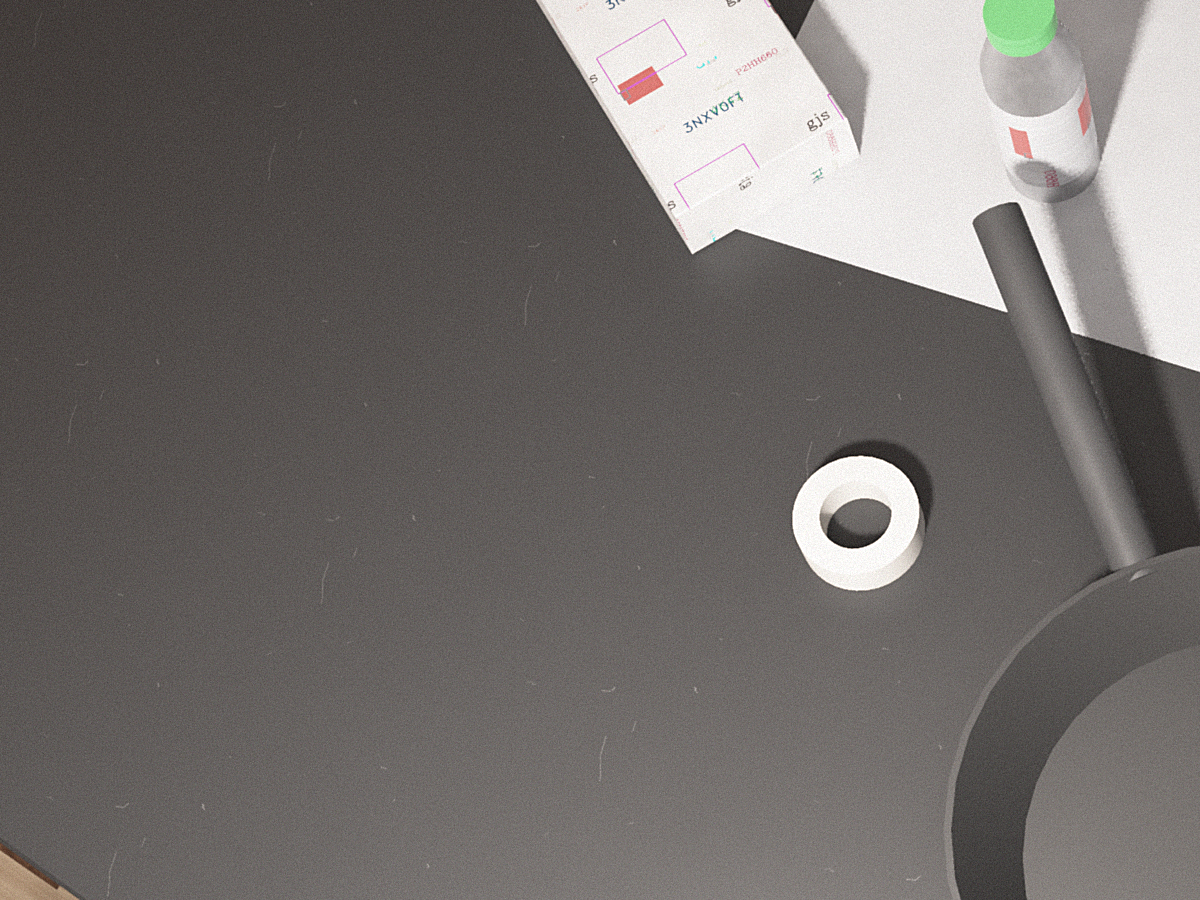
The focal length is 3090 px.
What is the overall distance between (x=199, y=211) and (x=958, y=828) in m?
0.505

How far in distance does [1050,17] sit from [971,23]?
0.162 m

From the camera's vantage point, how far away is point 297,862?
1356mm

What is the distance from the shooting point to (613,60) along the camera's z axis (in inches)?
56.67

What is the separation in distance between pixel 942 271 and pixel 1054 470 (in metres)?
0.112

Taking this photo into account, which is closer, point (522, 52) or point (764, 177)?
point (764, 177)

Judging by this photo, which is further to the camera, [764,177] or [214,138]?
[214,138]

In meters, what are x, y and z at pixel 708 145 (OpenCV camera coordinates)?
(0.049, -0.139, 1.409)

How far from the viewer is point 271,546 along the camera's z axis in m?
1.422

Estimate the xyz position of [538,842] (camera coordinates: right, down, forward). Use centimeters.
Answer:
(-2.6, 16.9, 133.2)

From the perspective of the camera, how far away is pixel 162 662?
141.2 centimetres

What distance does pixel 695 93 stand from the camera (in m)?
1.421

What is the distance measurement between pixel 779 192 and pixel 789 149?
0.099 ft

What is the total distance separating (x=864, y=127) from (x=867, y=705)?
0.929 ft

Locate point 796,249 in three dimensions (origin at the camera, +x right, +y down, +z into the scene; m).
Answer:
(0.090, -0.092, 1.419)

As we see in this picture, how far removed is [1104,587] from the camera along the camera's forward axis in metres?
1.270

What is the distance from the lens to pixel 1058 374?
1.295 m

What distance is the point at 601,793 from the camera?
133.4 centimetres

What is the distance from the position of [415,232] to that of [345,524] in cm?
15.1

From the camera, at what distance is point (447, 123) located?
4.898 ft

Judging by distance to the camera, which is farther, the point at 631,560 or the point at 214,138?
the point at 214,138
